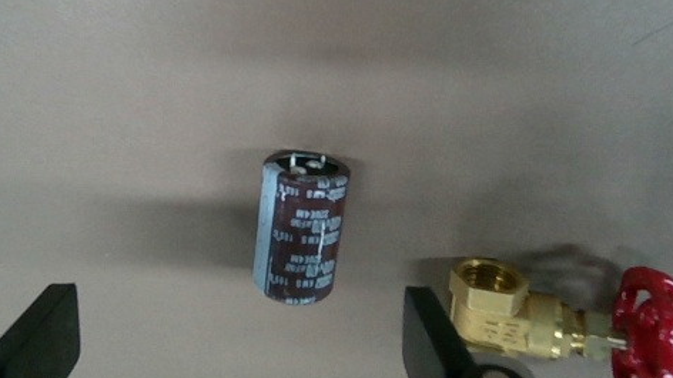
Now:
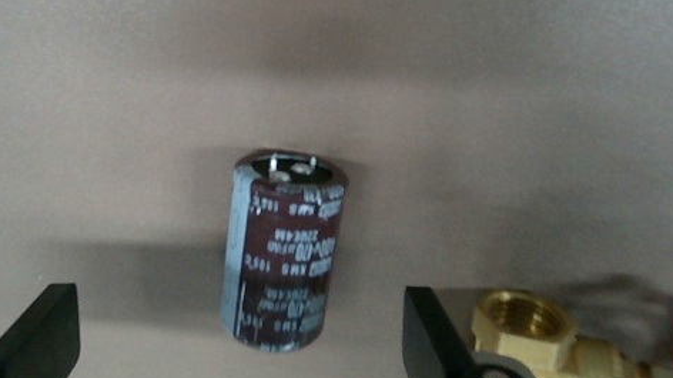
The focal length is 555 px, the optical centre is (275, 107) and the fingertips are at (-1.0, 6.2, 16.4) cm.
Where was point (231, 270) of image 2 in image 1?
[262, 242]
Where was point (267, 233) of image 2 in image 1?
[290, 213]
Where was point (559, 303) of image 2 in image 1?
[518, 267]
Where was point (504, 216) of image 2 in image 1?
[473, 199]
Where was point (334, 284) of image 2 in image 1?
[341, 250]
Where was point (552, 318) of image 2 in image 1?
[511, 278]
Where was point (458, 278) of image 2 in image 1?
[438, 249]
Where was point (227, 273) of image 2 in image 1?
[259, 244]
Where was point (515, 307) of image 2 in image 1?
[483, 271]
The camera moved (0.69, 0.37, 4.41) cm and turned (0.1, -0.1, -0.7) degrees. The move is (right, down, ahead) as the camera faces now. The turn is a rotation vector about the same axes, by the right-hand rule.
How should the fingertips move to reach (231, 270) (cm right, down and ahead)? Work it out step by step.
Match in image 1: (262, 242)
Lens distortion: small
Without the rotation = (262, 242) rotated by (-0.1, 0.1, 0.7) degrees = (261, 243)
Disparity in x = 261 - 231 = 30 px
Pixels from centre = 261 - 275 = -14 px
Depth = (focal length * move right - pixels from centre * move ahead) / disparity = (555 * 0.69 - (-14) * 4.41) / 30 = (382.95 - (-61.74)) / 30 = 444.69 / 30 = 14.8 cm
Right of the camera = (x - centre x) * depth / focal length = (231 - 275) * 14.8 / 555 = -1.2 cm
Down from the camera = (y - centre y) * depth / focal length = (270 - 107) * 14.8 / 555 = 4.3 cm
From the fingertips = (right, down, depth) - fingertips = (-1.2, 4.3, 14.8) - (-1.0, 6.2, 16.4) = (-0.2, -1.9, -1.6) cm
Between the fingers? no
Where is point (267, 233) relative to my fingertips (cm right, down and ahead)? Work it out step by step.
Match in image 1: (290, 213)
Lens distortion: small
Without the rotation = (290, 213) rotated by (-0.1, 0.1, 0.7) degrees = (290, 214)
Disparity in x = 290 - 267 = 23 px
Pixels from centre = 290 - 275 = 15 px
Depth = (focal length * move right - pixels from centre * move ahead) / disparity = (555 * 0.69 - 15 * 4.41) / 23 = (382.95 - 66.15) / 23 = 316.8 / 23 = 13.8 cm
Right of the camera = (x - centre x) * depth / focal length = (267 - 275) * 13.8 / 555 = -0.2 cm
Down from the camera = (y - centre y) * depth / focal length = (233 - 107) * 13.8 / 555 = 3.1 cm
From the fingertips = (right, down, depth) - fingertips = (-0.2, 3.1, 13.8) - (-1.0, 6.2, 16.4) = (0.8, -3.1, -2.6) cm
Between the fingers? no
